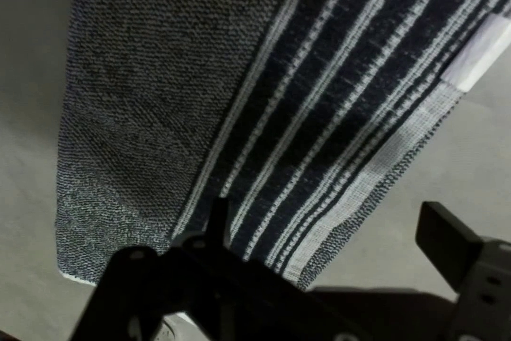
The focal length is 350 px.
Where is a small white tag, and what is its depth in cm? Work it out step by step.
Pixel: (488, 43)
Endpoints: (471, 36), (497, 57)
Apparent size = √((497 - 471)² + (57 - 36)²) = 33 px
Real size ≈ 1.6 cm
Depth = focal length × real size / apparent size = 350 × 1.6 / 33 = 17.0 cm
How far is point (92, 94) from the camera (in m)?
0.248
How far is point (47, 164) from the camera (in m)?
0.322
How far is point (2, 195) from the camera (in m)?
0.365
